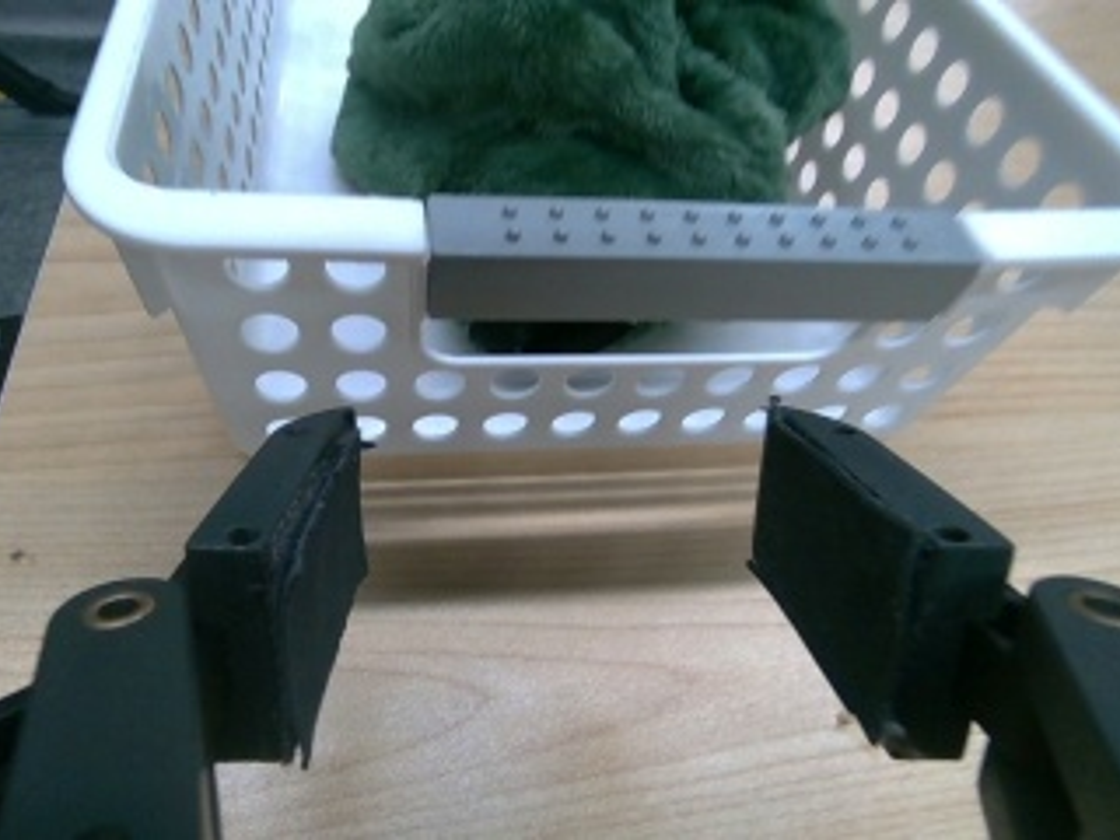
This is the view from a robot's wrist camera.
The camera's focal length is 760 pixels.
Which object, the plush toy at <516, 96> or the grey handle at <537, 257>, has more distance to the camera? the plush toy
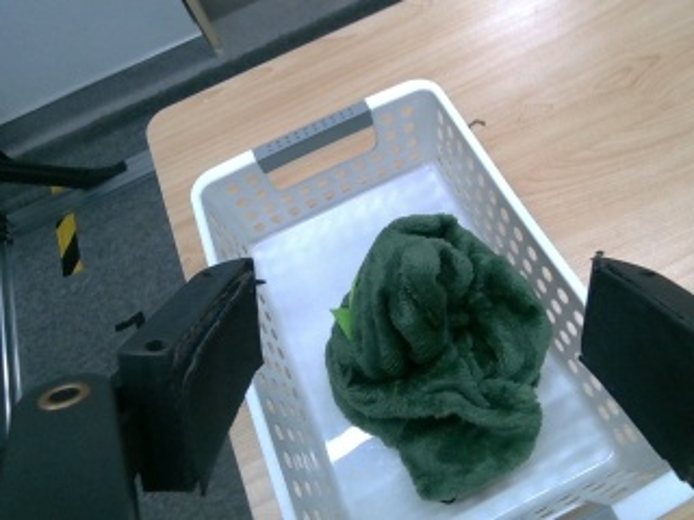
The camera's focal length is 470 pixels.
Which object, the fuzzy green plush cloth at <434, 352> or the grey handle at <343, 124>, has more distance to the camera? the grey handle
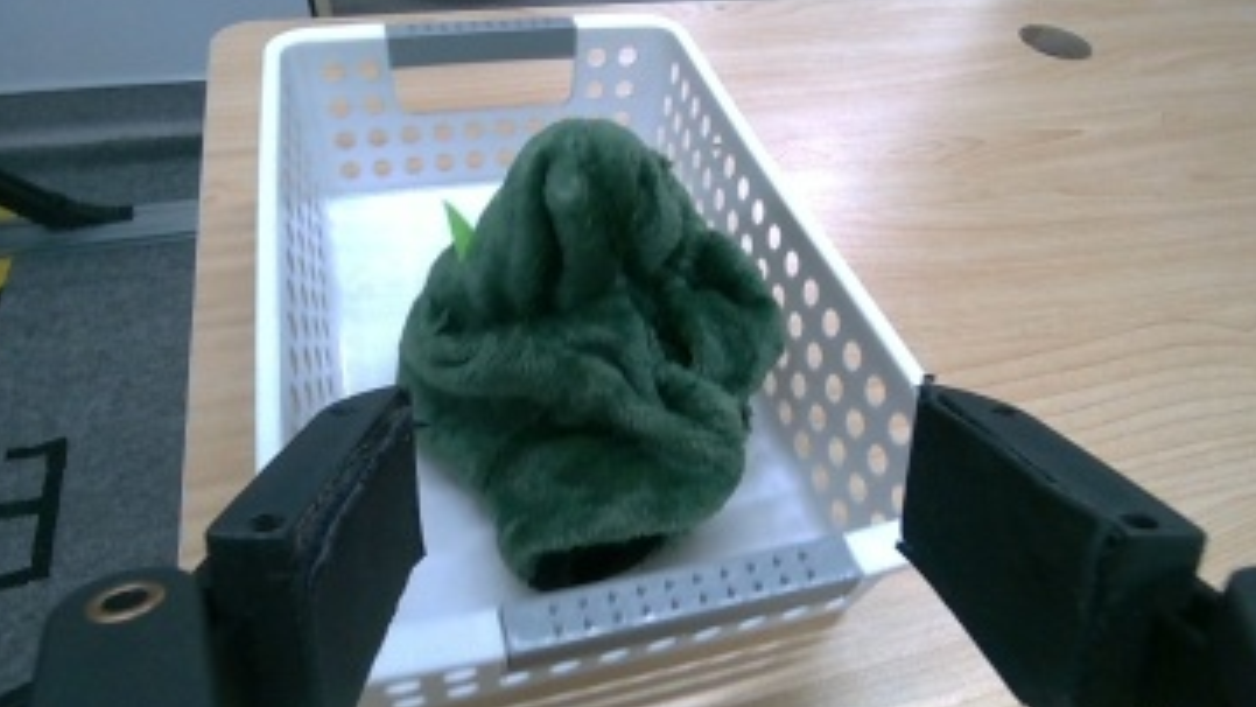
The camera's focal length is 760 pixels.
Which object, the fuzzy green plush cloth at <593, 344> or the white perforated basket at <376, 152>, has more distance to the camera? the white perforated basket
